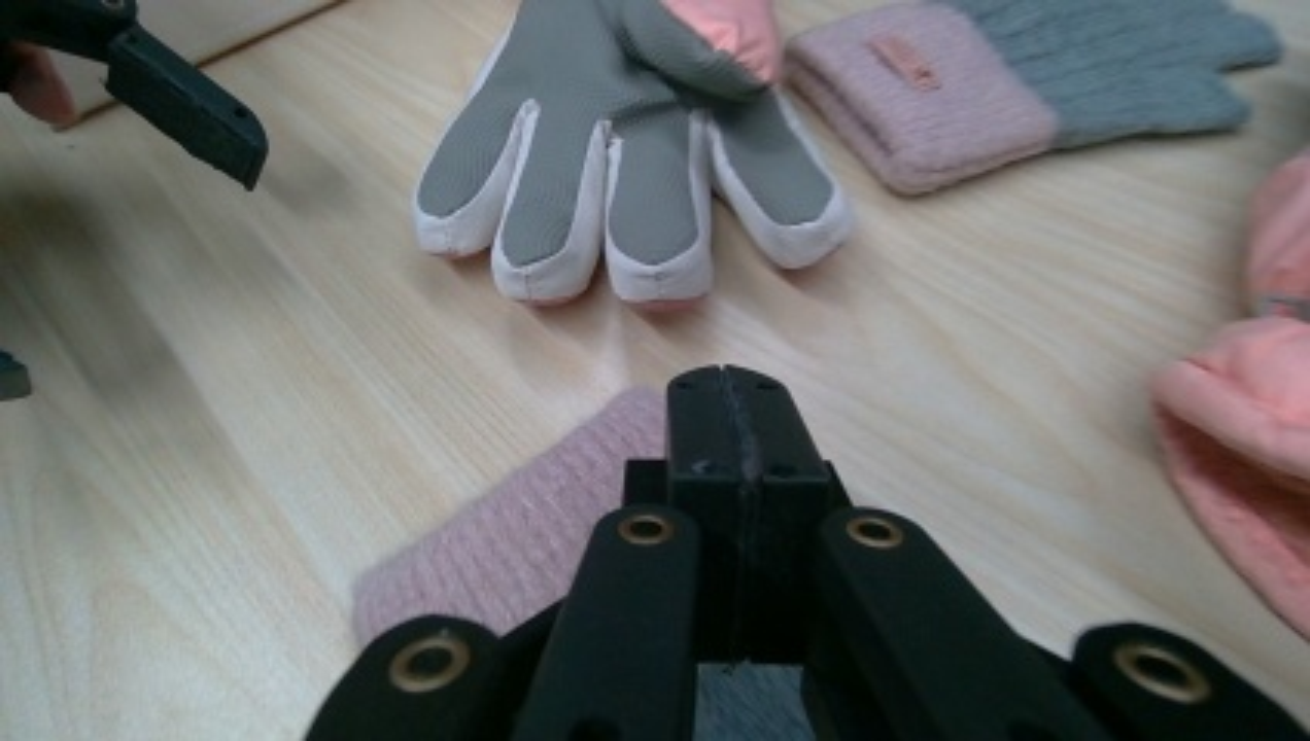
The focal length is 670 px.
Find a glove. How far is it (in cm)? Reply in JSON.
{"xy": [625, 106], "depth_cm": 19.0}
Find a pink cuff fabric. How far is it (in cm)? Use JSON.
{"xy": [906, 81], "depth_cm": 20.8}
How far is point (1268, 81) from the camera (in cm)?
21.8
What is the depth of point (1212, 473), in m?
0.141
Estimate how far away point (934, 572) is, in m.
0.064
